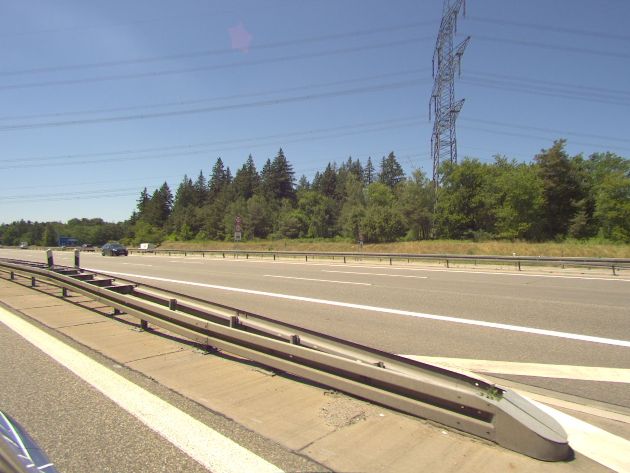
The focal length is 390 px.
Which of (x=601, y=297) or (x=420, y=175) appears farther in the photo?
(x=420, y=175)

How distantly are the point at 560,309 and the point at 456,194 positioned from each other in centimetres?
6092

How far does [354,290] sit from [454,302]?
11.2ft

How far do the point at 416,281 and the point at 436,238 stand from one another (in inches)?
2261

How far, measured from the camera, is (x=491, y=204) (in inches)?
2383

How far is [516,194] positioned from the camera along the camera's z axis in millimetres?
54803

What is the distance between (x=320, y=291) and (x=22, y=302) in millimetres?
7709

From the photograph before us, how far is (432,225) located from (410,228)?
3.83 meters

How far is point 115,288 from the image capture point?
9.36 m

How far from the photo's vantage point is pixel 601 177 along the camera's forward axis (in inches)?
2340

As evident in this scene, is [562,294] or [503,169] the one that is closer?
[562,294]

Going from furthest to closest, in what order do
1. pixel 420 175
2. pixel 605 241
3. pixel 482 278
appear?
pixel 420 175 > pixel 605 241 > pixel 482 278

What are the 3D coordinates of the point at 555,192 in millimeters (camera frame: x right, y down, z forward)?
(37180, -6582, 59538)

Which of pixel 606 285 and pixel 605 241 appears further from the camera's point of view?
pixel 605 241

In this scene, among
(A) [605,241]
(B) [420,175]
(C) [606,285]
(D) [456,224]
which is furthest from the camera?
(B) [420,175]

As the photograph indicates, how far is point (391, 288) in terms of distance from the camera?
12481mm

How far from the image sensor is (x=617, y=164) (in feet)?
206

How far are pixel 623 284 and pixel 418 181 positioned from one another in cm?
6013

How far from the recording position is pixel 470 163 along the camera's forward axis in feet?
228

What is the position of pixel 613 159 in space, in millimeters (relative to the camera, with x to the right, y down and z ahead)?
(47819, -12061, 61598)

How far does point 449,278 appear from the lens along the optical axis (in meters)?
15.9

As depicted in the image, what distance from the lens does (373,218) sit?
227 feet

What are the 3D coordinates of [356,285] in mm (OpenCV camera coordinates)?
(1447, 1635, 13545)
